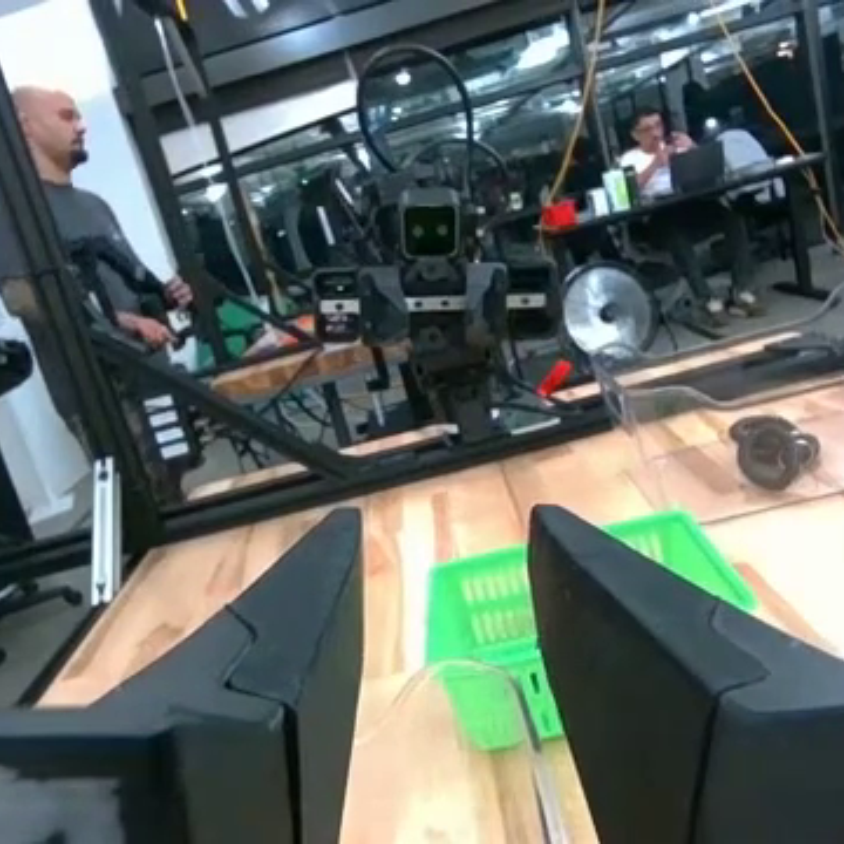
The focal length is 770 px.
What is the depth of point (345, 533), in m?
0.094
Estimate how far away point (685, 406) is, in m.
0.508
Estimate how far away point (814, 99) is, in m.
4.208
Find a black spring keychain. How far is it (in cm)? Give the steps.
Location: (777, 446)
Edges: (730, 427), (804, 472)
Size in the image = √((804 - 730)² + (472 - 427)²) = 87 px
True size ≈ 6.0 cm
Depth = focal length · true size / size in the image = 770 · 6.0 / 87 = 53.1 cm
